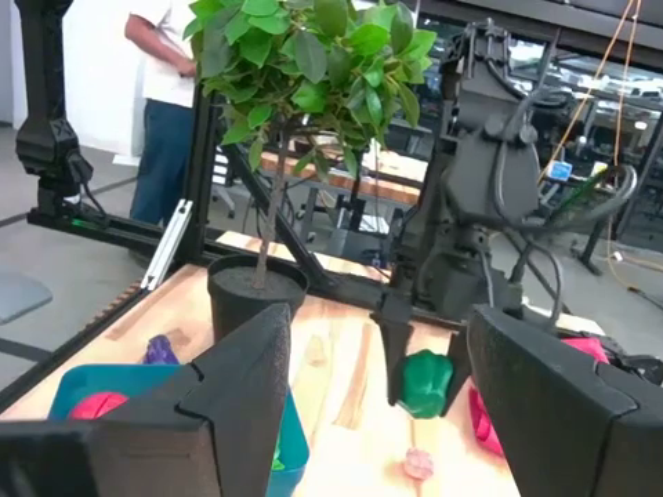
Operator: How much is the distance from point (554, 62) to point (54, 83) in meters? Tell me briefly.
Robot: Approximately 4.37 meters.
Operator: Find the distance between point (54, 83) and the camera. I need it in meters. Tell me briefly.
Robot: It's about 0.68 meters away.
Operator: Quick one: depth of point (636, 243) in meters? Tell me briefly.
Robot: Looks like 4.43 meters.
